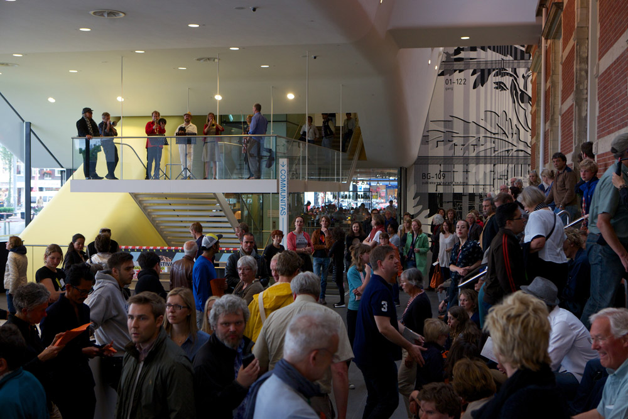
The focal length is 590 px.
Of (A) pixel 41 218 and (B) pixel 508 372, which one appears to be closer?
(B) pixel 508 372

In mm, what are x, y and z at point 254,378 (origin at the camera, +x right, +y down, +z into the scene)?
(-343, 965, 3346)

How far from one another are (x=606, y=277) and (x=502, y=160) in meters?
26.3

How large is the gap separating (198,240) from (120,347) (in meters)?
4.71

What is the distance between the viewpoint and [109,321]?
511cm

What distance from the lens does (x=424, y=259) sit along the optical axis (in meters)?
13.4

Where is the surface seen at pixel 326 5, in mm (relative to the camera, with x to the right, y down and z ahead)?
(229, -3631, 10422)

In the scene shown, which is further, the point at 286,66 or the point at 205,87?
the point at 205,87

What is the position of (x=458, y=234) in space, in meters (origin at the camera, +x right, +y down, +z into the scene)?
(2.35, 0.41, 9.49)

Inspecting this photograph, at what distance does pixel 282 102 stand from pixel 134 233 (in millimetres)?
6712

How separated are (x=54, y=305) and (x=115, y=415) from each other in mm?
1508

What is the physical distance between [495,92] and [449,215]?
1897 cm

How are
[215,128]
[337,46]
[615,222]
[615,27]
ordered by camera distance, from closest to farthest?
1. [615,222]
2. [615,27]
3. [337,46]
4. [215,128]

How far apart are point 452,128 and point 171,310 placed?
28299 millimetres

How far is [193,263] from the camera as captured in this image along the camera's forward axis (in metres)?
8.00

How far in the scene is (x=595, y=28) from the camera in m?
10.6

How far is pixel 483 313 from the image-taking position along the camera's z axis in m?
6.07

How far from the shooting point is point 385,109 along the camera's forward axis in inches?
749

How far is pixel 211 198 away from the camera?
1584 cm

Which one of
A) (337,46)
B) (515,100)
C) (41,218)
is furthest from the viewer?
(515,100)

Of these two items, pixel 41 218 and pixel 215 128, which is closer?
pixel 215 128

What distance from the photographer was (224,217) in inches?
658

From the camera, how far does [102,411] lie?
15.1 ft
